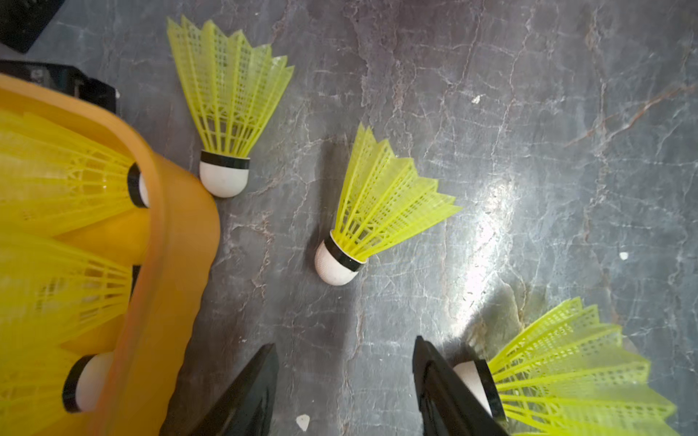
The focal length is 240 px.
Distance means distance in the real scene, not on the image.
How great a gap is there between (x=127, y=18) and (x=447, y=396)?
280 mm

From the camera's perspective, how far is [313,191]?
0.525 ft

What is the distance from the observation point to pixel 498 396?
0.395 ft

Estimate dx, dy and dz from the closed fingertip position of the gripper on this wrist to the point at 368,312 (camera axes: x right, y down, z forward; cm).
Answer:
(1.4, 0.5, 5.7)

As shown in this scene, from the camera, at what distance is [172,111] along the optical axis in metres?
0.169

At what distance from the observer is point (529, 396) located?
116mm

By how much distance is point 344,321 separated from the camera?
153mm

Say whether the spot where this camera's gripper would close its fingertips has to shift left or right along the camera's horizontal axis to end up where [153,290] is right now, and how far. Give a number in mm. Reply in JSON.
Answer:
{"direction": "left", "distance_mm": 75}

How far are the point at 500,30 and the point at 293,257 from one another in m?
0.196

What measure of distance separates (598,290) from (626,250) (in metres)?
0.029

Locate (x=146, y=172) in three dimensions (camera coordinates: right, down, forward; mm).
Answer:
(-77, -16, 95)

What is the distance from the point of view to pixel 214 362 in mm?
155

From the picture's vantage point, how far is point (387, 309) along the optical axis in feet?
0.499

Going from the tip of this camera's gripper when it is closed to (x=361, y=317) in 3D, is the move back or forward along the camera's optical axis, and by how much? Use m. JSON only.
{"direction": "forward", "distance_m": 0.057}

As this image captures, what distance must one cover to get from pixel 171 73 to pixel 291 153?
0.334 feet

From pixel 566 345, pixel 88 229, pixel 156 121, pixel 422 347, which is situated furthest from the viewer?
pixel 156 121

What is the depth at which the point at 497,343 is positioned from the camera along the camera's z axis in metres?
0.148

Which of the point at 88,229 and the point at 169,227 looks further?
the point at 88,229

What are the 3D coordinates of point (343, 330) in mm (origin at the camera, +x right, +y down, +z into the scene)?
(-2, 67, 152)

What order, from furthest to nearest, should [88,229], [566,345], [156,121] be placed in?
[156,121] → [88,229] → [566,345]

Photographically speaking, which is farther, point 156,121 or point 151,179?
point 156,121

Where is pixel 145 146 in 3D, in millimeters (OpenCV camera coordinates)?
(-79, -26, 96)

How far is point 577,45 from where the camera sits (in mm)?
160

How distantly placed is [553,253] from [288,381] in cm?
17.9

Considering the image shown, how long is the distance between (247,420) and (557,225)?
0.186 meters

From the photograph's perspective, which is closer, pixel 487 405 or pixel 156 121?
pixel 487 405

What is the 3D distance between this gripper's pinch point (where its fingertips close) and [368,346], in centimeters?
6.3
